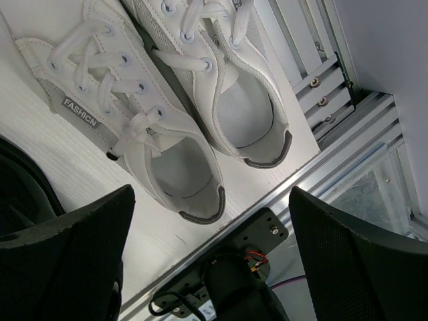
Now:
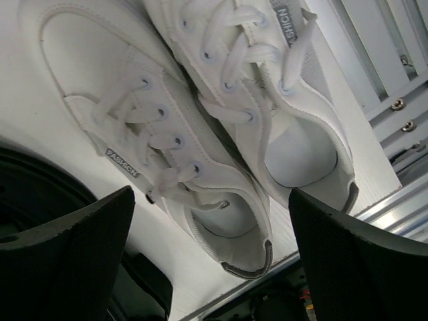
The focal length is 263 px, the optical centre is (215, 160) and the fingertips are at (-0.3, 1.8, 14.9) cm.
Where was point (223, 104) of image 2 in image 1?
[182, 54]
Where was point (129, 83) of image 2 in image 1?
[92, 27]
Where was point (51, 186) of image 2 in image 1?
out of view
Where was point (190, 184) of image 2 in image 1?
[154, 126]
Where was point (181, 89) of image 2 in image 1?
[138, 43]
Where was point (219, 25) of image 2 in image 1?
out of view
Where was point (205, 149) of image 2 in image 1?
[166, 96]
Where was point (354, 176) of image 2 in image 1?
[288, 125]
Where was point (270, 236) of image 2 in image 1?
[222, 182]
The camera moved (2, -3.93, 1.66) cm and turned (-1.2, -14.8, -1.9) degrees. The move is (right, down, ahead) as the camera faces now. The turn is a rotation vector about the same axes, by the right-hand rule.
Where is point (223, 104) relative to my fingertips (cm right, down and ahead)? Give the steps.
In image 1: (182, 54)
Lens distortion: small
Without the rotation = (182, 54) rotated by (1.2, 14.8, 1.9) degrees = (254, 47)
Shift in y = 47 − 104 = -57 px
Pixels from centre = 47 − 160 = -113 px
Depth = (focal length × move down − pixels from centre × move ahead) / shift = (263 × (-3.93) − (-113) × 1.66) / (-57) = (-1033.59 − (-187.58)) / (-57) = -846.01 / (-57) = 14.8 cm
Right of the camera = (x − centre x) × depth / focal length = (223 − 215) × 14.8 / 263 = 0.5 cm
Down from the camera = (y − centre y) × depth / focal length = (104 − 160) × 14.8 / 263 = -3.2 cm
Offset = (right, down, depth) − fingertips = (0.5, -3.2, 14.8) − (-0.3, 1.8, 14.9) = (0.8, -5.0, -0.1) cm
Would the fingertips close on that exact spot? no
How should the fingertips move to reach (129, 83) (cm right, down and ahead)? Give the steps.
In image 1: (92, 27)
Lens distortion: small
Without the rotation = (92, 27) rotated by (1.2, 14.8, 1.9) degrees = (171, 28)
Shift in y = 28 − 83 = -55 px
Pixels from centre = 28 − 160 = -132 px
Depth = (focal length × move down − pixels from centre × move ahead) / shift = (263 × (-3.93) − (-132) × 1.66) / (-55) = (-1033.59 − (-219.12)) / (-55) = -814.47 / (-55) = 14.8 cm
Right of the camera = (x − centre x) × depth / focal length = (129 − 215) × 14.8 / 263 = -4.8 cm
Down from the camera = (y − centre y) × depth / focal length = (83 − 160) × 14.8 / 263 = -4.3 cm
Offset = (right, down, depth) − fingertips = (-4.8, -4.3, 14.8) − (-0.3, 1.8, 14.9) = (-4.5, -6.1, -0.1) cm
Would the fingertips close on that exact spot? no
